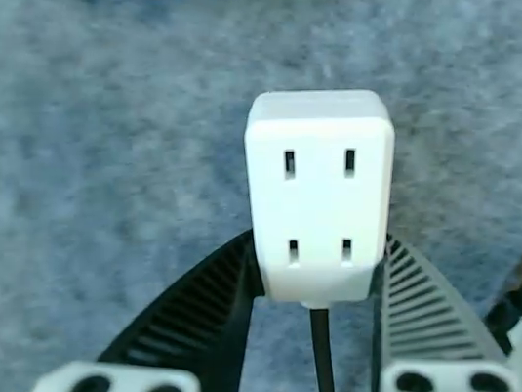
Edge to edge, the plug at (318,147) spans 3.4 centimeters.
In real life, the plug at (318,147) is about 6.1 centimeters long.
